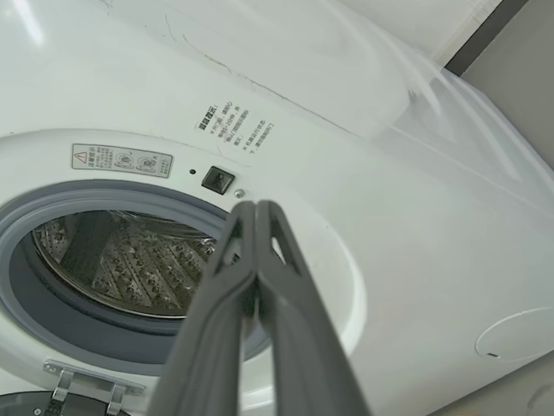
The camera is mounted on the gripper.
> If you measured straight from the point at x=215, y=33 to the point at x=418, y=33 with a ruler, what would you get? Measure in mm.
679 mm
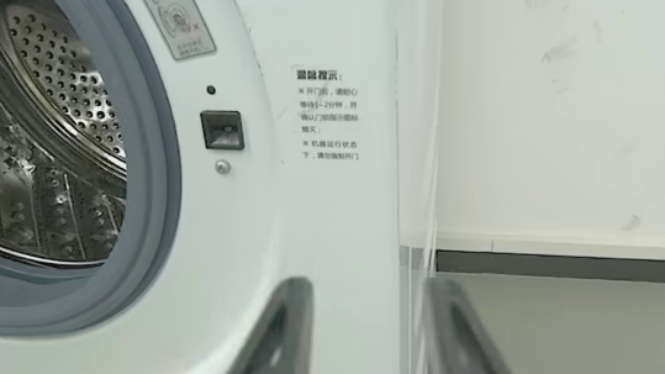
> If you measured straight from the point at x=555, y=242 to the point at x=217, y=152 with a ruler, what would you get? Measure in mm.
746 mm
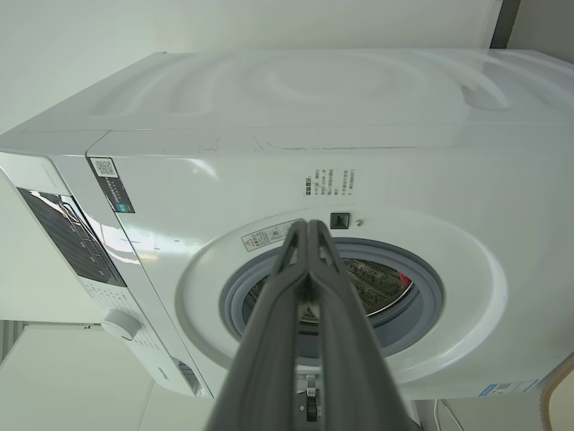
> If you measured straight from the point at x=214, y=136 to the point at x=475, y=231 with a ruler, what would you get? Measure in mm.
299 mm
